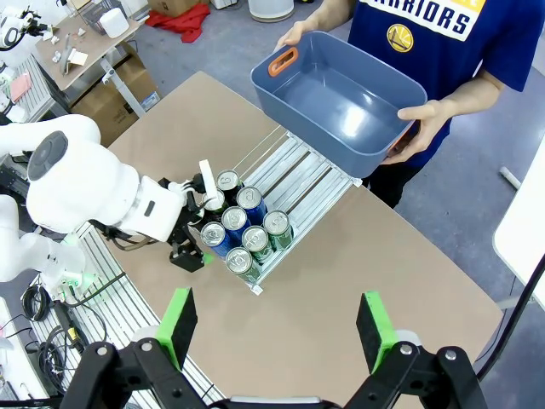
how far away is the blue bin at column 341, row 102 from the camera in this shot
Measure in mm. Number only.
580
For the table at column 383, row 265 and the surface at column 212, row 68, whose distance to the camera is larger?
surface at column 212, row 68
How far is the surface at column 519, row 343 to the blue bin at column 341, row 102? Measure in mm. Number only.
1720
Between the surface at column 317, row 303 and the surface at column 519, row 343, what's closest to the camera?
surface at column 317, row 303
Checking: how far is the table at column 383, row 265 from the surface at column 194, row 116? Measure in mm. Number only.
690
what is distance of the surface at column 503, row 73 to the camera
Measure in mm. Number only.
443
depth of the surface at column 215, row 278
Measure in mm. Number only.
721
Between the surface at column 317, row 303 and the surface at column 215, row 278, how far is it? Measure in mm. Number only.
244
